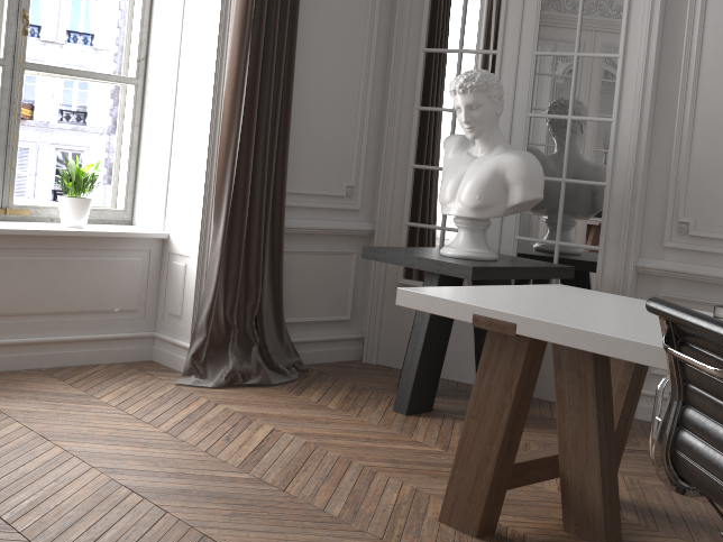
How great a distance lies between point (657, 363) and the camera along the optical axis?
2613 millimetres

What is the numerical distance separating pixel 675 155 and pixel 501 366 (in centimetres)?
225

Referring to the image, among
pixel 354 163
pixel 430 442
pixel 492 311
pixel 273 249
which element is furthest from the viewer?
pixel 354 163

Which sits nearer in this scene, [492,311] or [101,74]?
[492,311]

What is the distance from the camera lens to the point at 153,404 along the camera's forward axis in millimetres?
4555

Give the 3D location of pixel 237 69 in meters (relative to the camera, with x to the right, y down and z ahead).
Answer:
(-0.62, -1.02, 5.00)

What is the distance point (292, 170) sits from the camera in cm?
546

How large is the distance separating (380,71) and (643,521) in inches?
125

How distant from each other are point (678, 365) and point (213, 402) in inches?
113

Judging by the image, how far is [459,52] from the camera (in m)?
5.45

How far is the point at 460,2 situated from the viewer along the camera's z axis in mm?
5449

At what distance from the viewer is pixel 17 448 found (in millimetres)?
3788

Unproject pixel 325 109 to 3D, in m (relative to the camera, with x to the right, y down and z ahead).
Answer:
(-0.20, -0.91, 5.54)

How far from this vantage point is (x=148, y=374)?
514cm

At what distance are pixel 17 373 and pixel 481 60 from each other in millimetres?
2863

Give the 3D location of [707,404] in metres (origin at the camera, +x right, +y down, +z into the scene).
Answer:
(0.74, 0.28, 2.08)

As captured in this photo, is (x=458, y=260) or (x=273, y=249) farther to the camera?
(x=273, y=249)

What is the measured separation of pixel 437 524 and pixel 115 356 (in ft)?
8.33

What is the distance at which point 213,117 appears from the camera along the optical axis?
16.7ft

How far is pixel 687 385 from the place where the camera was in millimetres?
2184

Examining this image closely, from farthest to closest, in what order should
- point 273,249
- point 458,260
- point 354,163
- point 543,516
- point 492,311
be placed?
point 354,163 → point 273,249 → point 458,260 → point 543,516 → point 492,311

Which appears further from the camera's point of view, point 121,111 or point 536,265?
point 121,111

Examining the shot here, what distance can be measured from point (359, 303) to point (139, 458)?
234cm
